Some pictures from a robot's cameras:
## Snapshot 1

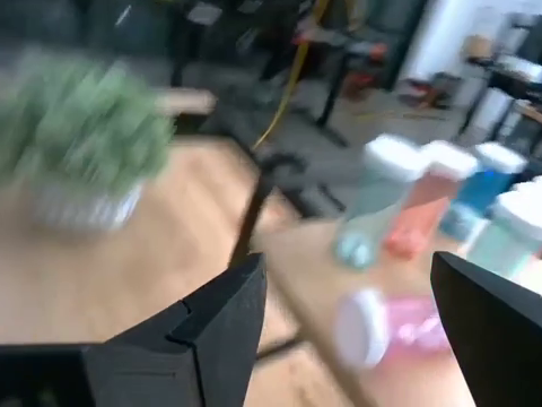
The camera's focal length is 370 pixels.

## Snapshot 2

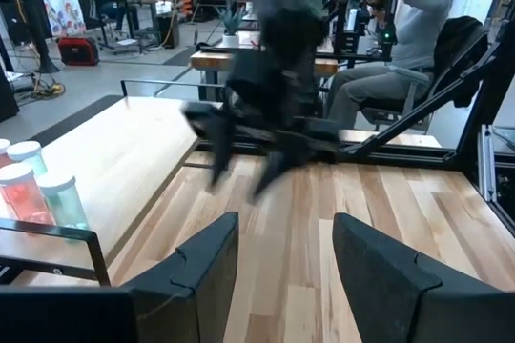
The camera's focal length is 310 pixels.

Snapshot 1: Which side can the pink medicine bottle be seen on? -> Right.
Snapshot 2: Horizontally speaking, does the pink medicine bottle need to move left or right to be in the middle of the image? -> Right.
